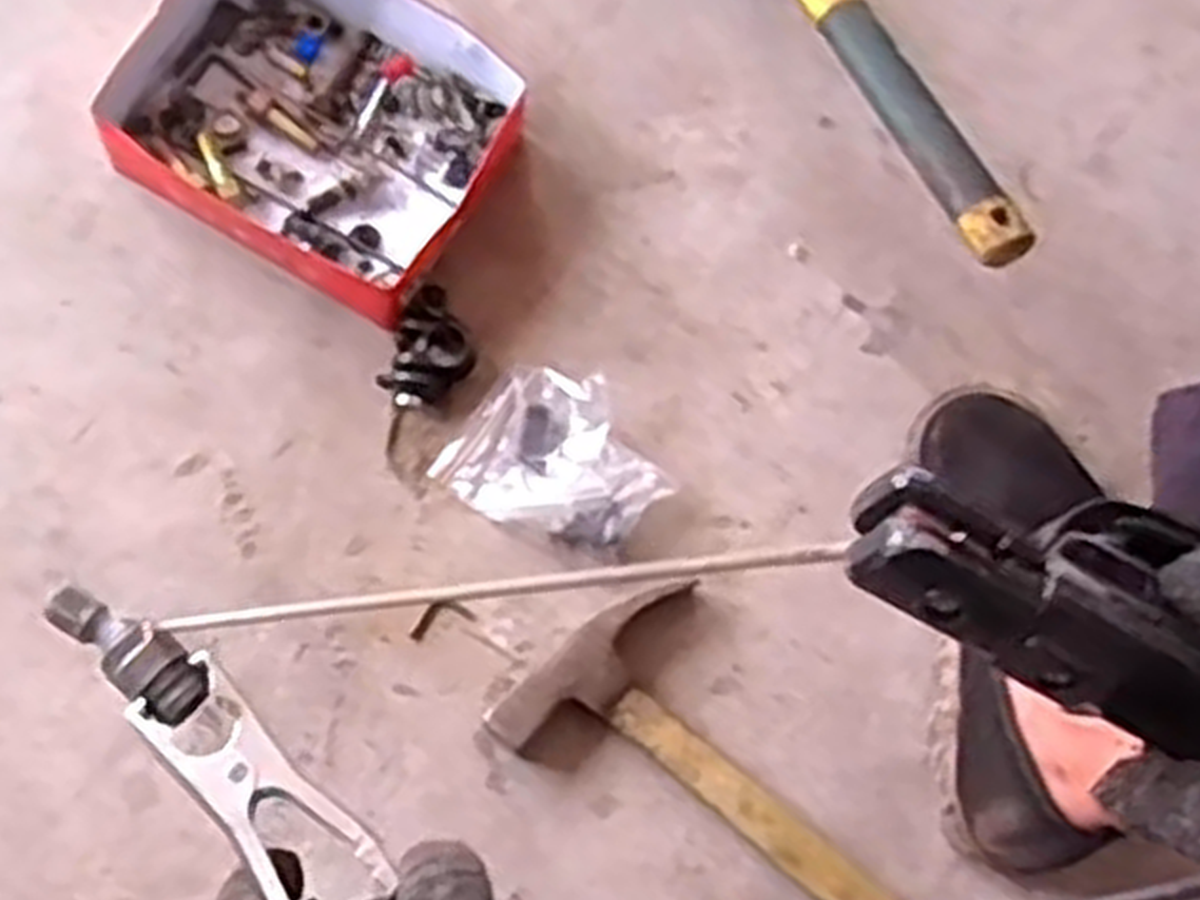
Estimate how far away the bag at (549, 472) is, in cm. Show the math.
Opposite edges: (482, 402), (634, 534)
Actual size ≈ 11.2 cm
Size in pixels = √((634 − 482)² + (534 − 402)²) = 201 px
Focal length ≈ 1320 px
Distance from the camera = focal length × actual size ÷ size in pixels = 1320 × 11.2 ÷ 201 = 73.6 cm
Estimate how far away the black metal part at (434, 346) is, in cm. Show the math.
Opposite edges: (427, 282), (427, 410)
Actual size ≈ 7.2 cm
Size in pixels = 410 − 282 = 128 px
Distance from the camera = focal length × actual size ÷ size in pixels = 1320 × 7.2 ÷ 128 = 74.2 cm
